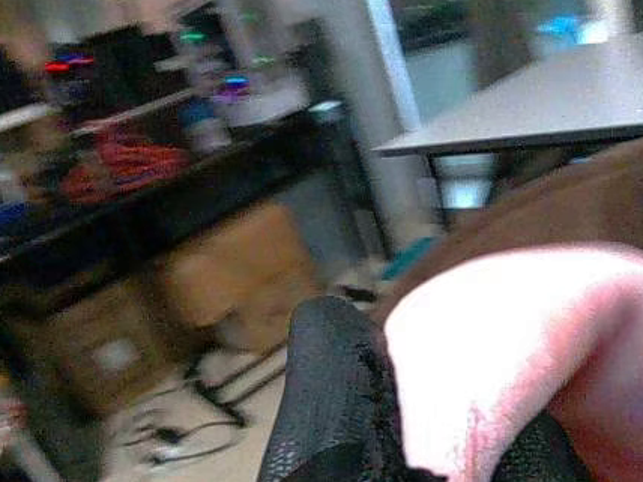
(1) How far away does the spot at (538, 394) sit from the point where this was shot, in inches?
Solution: About 2.4 inches
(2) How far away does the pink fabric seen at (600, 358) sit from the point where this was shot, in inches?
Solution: About 2.8 inches
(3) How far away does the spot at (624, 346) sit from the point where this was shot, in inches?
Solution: About 2.8 inches
